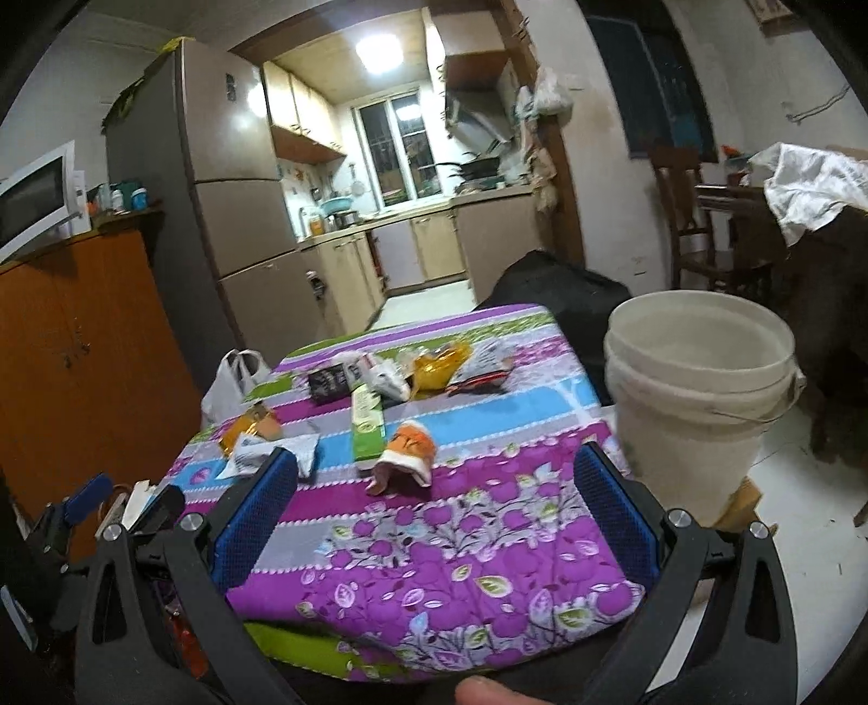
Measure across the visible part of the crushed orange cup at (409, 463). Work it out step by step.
Physical size ~ 4.7 cm
Endpoints: (381, 455), (432, 470)
Size in the image = sqrt((432 - 381)**2 + (470 - 455)**2) = 53 px
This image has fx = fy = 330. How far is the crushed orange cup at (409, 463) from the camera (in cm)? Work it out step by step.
Depth = focal length * physical size / size in the image = 330 * 4.7 / 53 = 29.3 cm
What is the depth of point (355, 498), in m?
0.290
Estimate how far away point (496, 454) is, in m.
0.304
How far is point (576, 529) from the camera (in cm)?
20.5
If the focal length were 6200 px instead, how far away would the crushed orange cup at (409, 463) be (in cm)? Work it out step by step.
Depth = focal length * physical size / size in the image = 6200 * 4.7 / 53 = 549.8 cm
